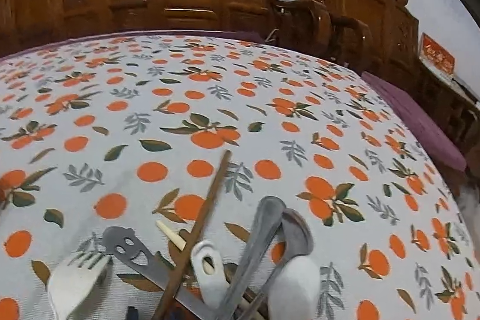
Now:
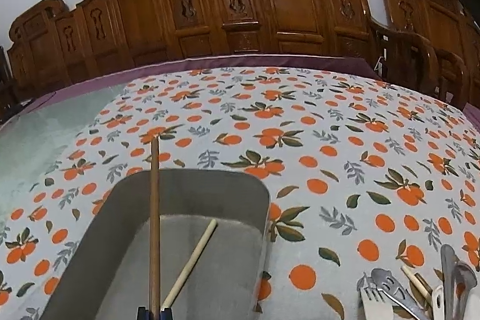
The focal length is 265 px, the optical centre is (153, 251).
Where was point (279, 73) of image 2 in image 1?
[124, 41]
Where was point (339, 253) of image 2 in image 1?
[66, 213]
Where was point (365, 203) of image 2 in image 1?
[130, 153]
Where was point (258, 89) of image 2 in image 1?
[86, 59]
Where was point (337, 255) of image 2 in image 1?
[64, 215]
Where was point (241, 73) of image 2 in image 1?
[84, 46]
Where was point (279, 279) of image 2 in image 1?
out of view
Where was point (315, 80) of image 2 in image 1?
[159, 43]
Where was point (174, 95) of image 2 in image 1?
[10, 77]
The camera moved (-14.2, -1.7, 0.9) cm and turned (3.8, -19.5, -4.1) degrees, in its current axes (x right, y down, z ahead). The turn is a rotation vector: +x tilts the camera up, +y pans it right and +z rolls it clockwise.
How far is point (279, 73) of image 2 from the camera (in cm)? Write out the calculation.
Same point in image 1: (124, 41)
Lens distortion: too large to triangulate
Estimated depth: about 39.4 cm
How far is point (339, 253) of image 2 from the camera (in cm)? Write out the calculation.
Same point in image 1: (66, 213)
Lens distortion: too large to triangulate
Estimated depth: about 17.1 cm
